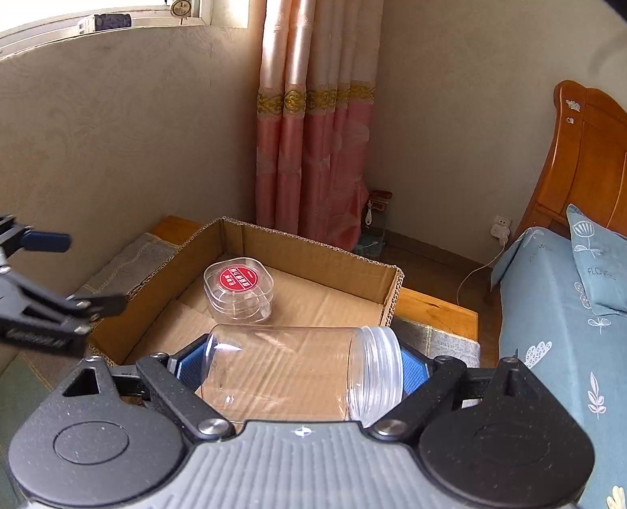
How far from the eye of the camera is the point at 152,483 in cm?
3.4

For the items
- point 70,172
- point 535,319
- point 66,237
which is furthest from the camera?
point 535,319

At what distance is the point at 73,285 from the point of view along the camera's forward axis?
0.349 metres

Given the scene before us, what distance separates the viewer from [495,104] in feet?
2.984

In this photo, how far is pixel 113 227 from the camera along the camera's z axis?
407 mm

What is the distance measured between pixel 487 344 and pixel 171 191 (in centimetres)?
114.4

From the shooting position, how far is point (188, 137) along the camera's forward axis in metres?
0.509

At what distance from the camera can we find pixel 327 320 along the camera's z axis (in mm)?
350

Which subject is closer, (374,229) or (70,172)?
(70,172)

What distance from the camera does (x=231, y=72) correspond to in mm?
541

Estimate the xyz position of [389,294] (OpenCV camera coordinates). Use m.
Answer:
(0.088, 0.046, 0.337)

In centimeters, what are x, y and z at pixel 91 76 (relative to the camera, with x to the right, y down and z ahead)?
(-29.6, -24.8, 26.6)

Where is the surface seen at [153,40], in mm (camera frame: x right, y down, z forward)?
(-247, -344, 332)

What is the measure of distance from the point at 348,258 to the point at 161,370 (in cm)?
29.8

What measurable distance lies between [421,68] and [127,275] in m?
1.186

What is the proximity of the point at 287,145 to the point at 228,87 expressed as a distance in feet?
0.623

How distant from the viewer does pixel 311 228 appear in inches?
33.60

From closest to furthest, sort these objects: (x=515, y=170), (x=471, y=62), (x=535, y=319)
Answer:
(x=535, y=319) < (x=471, y=62) < (x=515, y=170)

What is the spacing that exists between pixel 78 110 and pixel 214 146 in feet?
1.104

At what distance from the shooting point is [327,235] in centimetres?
101.7

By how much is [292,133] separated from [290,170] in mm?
94

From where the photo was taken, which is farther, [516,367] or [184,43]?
[184,43]

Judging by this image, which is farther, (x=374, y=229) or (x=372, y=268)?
(x=374, y=229)
